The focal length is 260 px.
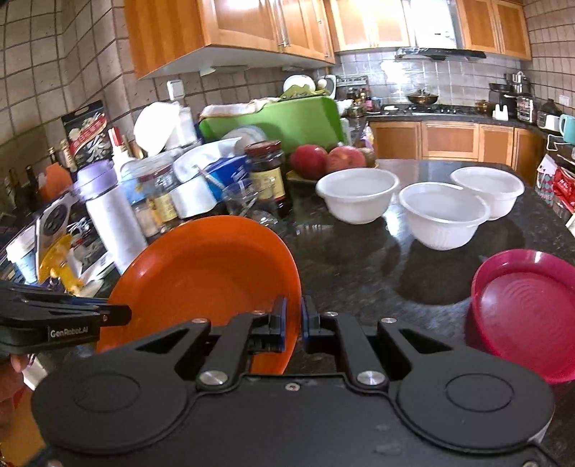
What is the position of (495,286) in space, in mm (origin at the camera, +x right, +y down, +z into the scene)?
(220, 56, 230)

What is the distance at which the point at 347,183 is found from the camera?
43.6cm

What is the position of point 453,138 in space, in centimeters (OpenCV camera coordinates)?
(144.5, -88.4, 202.5)

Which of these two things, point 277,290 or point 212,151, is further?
point 212,151

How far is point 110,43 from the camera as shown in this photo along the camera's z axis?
0.586 m

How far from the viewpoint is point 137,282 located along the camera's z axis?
0.191 m

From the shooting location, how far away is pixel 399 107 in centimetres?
233.7

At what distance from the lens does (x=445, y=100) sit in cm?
228.6

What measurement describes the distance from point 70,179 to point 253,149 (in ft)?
2.436

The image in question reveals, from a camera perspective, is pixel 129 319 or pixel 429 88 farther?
pixel 429 88

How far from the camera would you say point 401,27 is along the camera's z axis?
1802 millimetres

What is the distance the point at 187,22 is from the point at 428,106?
2.390 m

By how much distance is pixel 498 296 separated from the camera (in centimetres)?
21.7

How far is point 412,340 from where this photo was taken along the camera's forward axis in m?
0.075

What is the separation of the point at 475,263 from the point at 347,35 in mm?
2638

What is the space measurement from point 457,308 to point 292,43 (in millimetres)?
1507

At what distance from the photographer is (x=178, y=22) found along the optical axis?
56.6 cm

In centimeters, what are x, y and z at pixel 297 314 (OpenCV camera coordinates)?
(0.1, 3.9, 13.1)

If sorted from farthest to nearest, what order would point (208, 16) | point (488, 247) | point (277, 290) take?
point (208, 16) → point (488, 247) → point (277, 290)

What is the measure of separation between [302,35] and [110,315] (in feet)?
5.739

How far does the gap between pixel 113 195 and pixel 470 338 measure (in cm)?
44.8

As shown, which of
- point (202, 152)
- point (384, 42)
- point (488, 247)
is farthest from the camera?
point (384, 42)

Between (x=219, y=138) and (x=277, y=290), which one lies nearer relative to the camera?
(x=277, y=290)
